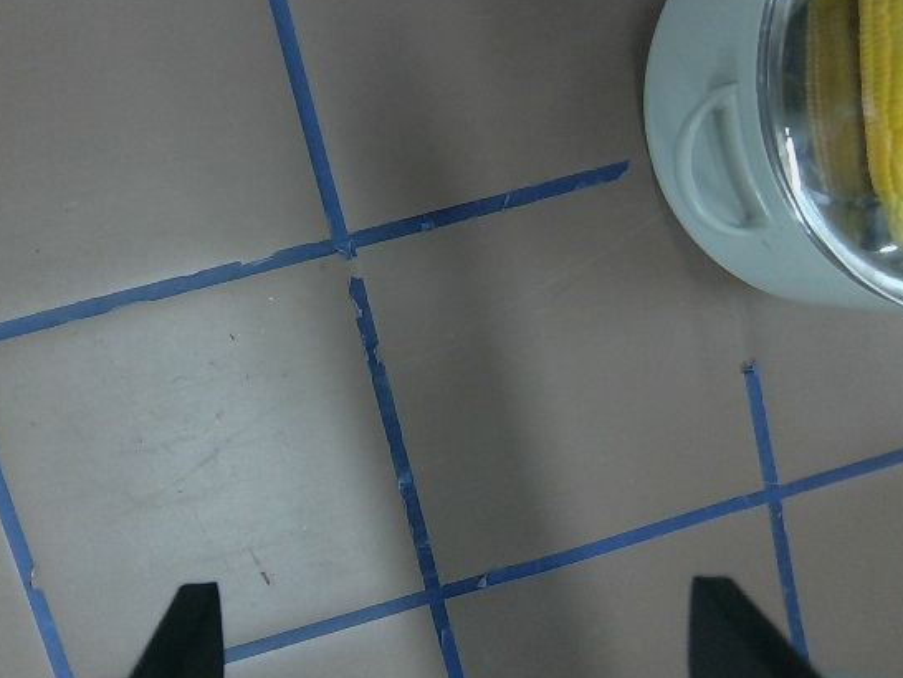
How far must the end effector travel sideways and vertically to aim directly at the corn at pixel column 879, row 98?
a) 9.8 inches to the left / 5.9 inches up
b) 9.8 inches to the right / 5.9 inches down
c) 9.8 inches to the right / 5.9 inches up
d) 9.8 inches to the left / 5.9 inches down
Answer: c
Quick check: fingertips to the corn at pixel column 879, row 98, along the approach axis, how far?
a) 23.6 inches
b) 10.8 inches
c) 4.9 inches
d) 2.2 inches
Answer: b
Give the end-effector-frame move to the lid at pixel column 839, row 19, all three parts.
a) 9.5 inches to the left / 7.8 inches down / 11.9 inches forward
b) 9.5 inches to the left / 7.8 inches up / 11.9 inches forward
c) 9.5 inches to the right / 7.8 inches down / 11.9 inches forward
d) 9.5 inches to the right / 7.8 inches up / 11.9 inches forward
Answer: d
